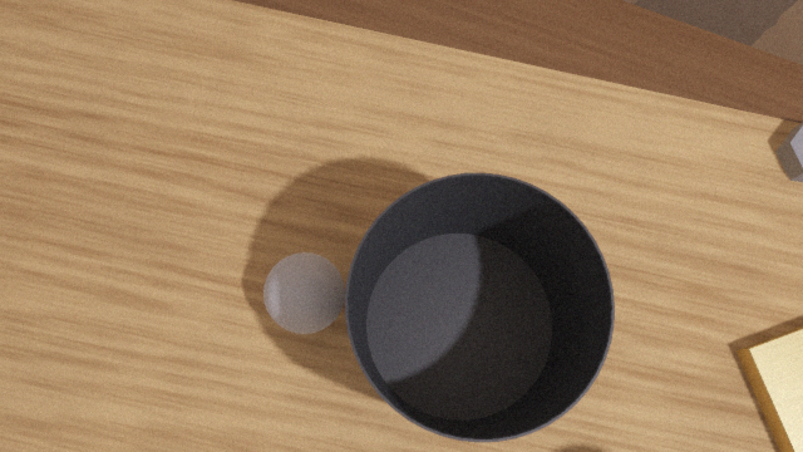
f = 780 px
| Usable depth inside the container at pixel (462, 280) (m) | 0.10 |
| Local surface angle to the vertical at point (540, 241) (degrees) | 3 |
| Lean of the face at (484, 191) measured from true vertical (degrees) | 2 |
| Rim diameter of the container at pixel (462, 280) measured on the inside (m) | 0.11 |
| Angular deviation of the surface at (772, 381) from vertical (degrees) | 89 |
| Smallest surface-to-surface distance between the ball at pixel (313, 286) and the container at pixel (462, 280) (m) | 0.01 |
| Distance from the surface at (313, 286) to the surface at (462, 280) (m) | 0.09 |
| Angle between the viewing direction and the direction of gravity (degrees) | 13 |
